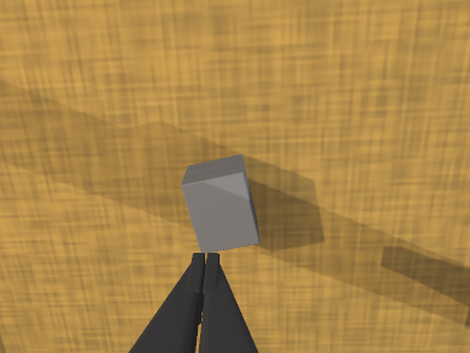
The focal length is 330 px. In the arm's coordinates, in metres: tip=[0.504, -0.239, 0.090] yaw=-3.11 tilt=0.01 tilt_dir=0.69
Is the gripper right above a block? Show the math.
Block: pixel (220, 204)
Spot straight below the gripper: (213, 215)
Offset right in the image ~ 0.004 m
Offset up in the image ~ 0.006 m
Image right, in the arm's axes = (cos(yaw), sin(yaw)) = (cos(-3.11), sin(-3.11)) = (-1.000, -0.032)
Image up, in the arm's axes = (-sin(yaw), cos(yaw)) = (0.032, -1.000)
Move = offset right * image right + offset up * image up = 0.004 * (-1.000, -0.032) + 0.006 * (0.032, -1.000) = (-0.004, -0.006) m
New position = tip + move = (0.504, -0.239) + (-0.004, -0.006) = (0.500, -0.245) m
Length of the move = sqrt((-0.004)**2 + (-0.006)**2) = 0.007 m
Lined up (within 0.02 m)? 0.007 < 0.02, so yes
